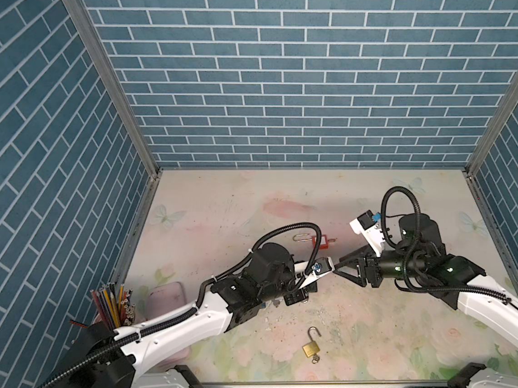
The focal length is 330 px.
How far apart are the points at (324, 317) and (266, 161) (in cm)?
61.5
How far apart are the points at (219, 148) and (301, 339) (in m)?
0.709
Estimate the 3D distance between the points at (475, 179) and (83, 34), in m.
1.340
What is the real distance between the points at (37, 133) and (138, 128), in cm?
40.9
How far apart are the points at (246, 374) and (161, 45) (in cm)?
88.9
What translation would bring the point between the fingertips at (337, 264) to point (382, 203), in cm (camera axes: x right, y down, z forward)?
7.9, -13.7, -9.2
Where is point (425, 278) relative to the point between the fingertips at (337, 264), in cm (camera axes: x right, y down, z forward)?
14.0, -0.6, -15.1
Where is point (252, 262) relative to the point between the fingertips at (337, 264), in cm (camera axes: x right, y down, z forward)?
-17.1, -2.9, -12.1
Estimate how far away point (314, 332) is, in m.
0.859
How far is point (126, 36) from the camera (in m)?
0.898
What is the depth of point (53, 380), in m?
0.383
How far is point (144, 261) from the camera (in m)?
1.002
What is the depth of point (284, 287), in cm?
69.3
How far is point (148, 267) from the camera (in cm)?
98.3
